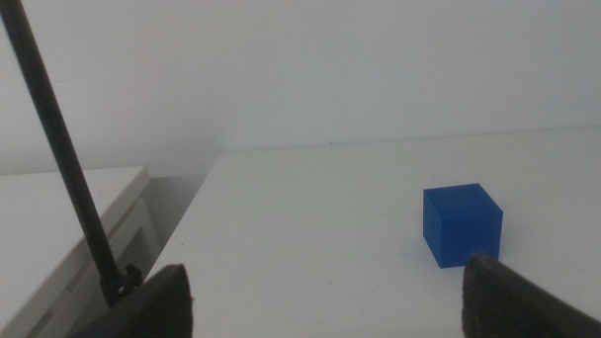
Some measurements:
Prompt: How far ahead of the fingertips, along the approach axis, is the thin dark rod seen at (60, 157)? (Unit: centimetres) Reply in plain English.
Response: The thin dark rod seen at (60, 157): 30.7 cm.

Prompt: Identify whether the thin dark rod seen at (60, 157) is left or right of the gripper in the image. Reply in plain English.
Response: The answer is left.

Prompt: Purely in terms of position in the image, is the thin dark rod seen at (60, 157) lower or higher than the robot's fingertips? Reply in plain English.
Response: In the image, the thin dark rod seen at (60, 157) appears higher than the robot's fingertips.

